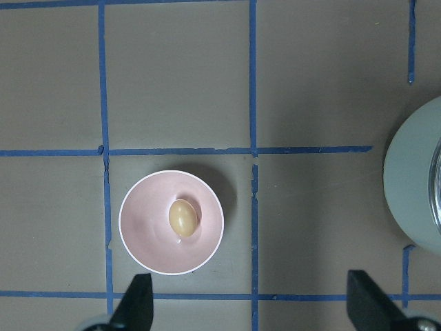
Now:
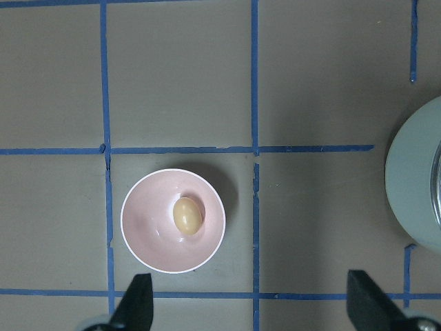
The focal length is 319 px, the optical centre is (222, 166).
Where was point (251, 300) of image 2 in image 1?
[249, 301]
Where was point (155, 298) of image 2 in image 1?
[154, 299]
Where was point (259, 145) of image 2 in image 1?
[257, 146]
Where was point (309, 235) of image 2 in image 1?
[307, 236]
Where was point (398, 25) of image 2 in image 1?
[396, 26]
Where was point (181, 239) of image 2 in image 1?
[179, 241]
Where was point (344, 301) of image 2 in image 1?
[344, 301]
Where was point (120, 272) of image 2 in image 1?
[118, 274]
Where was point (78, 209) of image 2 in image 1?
[77, 210]
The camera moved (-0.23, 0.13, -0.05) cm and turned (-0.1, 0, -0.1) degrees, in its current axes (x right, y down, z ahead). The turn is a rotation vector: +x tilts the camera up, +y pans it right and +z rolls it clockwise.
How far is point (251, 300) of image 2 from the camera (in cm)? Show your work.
In image 1: (249, 301)
Lens distortion: small
With the camera's turn undone = (249, 301) rotated by (0.1, 0, 0.1) degrees = (249, 300)
Shift in x = 249 - 251 = -2 px, too small to triangulate
Depth by eye: about 52.3 cm
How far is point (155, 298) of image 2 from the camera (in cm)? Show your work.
In image 1: (154, 299)
Lens distortion: small
With the camera's turn undone = (154, 299) rotated by (0.1, 0, 0.1) degrees = (154, 298)
Shift in x = 154 - 155 = -1 px, too small to triangulate
Depth by eye: about 53.1 cm
